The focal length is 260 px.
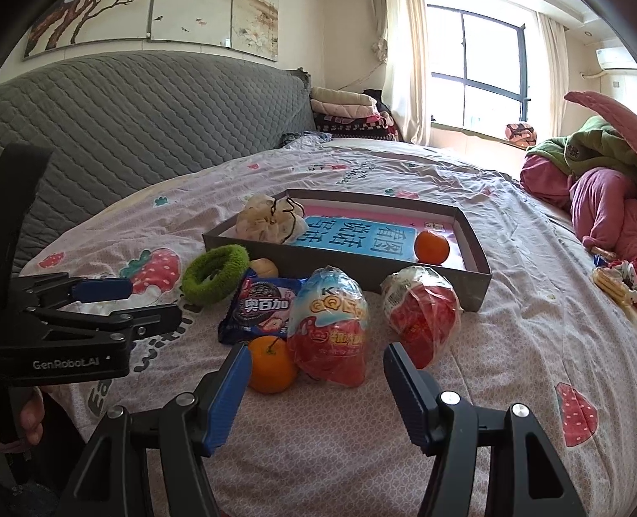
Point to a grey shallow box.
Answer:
(364, 261)

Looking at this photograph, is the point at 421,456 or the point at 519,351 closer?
the point at 421,456

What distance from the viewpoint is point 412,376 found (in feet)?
0.275

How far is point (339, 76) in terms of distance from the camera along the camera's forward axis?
2356 millimetres

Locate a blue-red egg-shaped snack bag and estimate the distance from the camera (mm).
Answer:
(328,327), 141 mm

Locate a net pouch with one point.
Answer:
(267, 220)

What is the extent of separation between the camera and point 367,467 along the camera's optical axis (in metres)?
0.098

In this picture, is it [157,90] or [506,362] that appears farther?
[157,90]

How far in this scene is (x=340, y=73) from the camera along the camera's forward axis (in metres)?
2.340

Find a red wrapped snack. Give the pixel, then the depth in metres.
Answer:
[422,313], 0.145 metres

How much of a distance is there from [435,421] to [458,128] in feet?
10.171

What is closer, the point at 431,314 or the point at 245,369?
the point at 245,369

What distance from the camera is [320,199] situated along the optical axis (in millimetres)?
447

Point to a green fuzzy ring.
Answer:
[213,273]

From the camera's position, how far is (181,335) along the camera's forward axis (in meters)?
0.189

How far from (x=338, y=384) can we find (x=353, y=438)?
4.0cm

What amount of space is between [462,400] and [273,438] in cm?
10.1

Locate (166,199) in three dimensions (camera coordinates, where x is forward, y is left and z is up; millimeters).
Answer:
(513, 351, 144)

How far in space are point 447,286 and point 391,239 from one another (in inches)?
6.89

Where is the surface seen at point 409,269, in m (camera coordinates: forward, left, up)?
(0.178, -0.066, -0.007)

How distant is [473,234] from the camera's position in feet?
0.896

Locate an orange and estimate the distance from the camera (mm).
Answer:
[431,247], 249 mm

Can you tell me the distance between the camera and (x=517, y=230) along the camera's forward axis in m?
0.380
